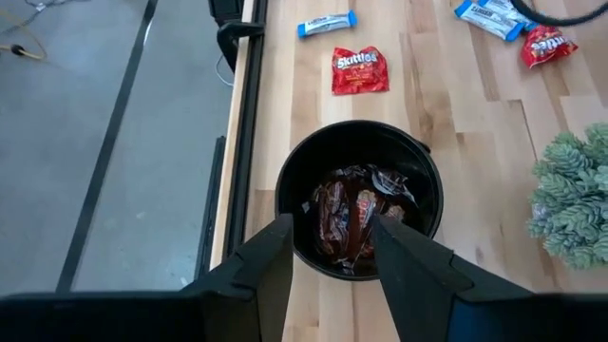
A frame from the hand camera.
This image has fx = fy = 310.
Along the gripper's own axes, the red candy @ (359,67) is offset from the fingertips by 6.4cm right, 4.8cm up and 36.9cm forward.
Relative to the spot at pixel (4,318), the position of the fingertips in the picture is higher.
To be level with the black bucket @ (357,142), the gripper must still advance 21.4cm.
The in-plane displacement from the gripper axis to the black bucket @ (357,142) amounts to 4.2cm right and 2.2cm down.
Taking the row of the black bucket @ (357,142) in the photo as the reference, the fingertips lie below it.
